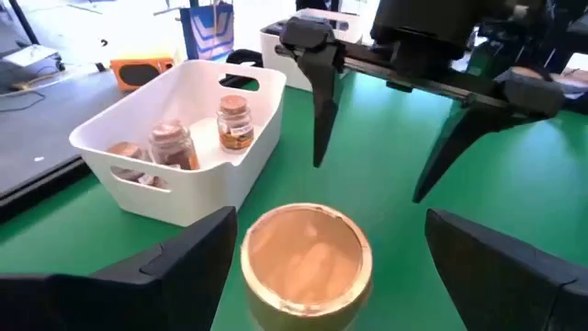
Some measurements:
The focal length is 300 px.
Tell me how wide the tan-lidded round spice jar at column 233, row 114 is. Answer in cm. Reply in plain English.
The span of the tan-lidded round spice jar at column 233, row 114 from edge to edge is 3.8 centimetres.
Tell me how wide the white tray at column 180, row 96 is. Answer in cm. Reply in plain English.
The span of the white tray at column 180, row 96 from edge to edge is 20.9 centimetres.
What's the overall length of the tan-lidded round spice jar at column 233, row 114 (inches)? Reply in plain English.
The span of the tan-lidded round spice jar at column 233, row 114 along its longest direction is 2.5 inches.
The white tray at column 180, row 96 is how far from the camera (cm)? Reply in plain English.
The white tray at column 180, row 96 is at a depth of 37.7 centimetres.
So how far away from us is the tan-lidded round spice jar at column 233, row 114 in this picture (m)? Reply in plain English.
From where the picture was taken, the tan-lidded round spice jar at column 233, row 114 is about 0.332 metres away.
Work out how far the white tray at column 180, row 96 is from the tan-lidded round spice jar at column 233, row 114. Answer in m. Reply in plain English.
Straight-line distance, the white tray at column 180, row 96 to the tan-lidded round spice jar at column 233, row 114: 0.095 metres.
